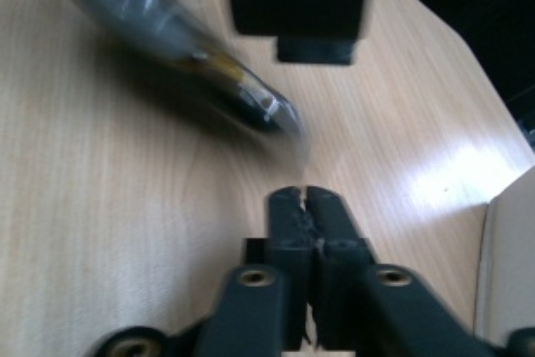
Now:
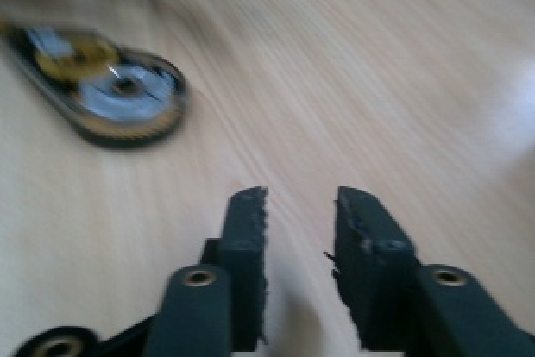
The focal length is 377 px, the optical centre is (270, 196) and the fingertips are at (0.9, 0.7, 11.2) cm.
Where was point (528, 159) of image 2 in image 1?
[452, 221]
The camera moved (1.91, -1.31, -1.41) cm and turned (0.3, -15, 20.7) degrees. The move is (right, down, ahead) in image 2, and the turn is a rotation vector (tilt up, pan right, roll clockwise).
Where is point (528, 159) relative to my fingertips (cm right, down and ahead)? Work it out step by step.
Match in image 1: (452, 221)
Lens distortion: small
Corrected for the turn = (452, 221) rotated by (-0.3, 15, -20.7) degrees = (589, 129)
Shift in x = 589 - 528 = 61 px
Pixels from centre = 589 - 270 = 319 px
Depth = (focal length * move right - pixels from centre * move ahead) / shift = (377 * 1.91 - 319 * (-1.41)) / 61 = (720.07 - (-449.79)) / 61 = 1169.86 / 61 = 19.2 cm
Right of the camera: about 13.3 cm
Down from the camera: about -1.9 cm
From the fingertips = (right, down, depth) - fingertips = (13.3, -1.9, 19.2) - (0.9, 0.7, 11.2) = (12.4, -2.6, 8.0) cm
Would closing now pinch that exact spot? no
